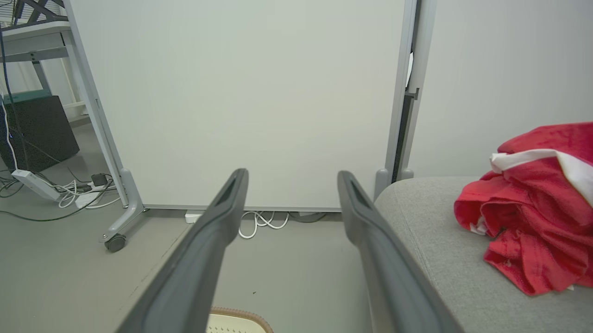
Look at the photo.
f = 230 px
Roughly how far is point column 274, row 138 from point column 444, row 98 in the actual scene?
Just about 53.1 cm.
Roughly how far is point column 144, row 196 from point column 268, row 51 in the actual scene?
Just about 75.6 cm.
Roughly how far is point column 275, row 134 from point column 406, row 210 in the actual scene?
Just about 47.2 cm.
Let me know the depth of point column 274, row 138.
The camera is 75.6 cm from point column 274, row 138.
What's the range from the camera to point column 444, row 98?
I'd say 65.1 cm.
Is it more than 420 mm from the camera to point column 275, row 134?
Yes
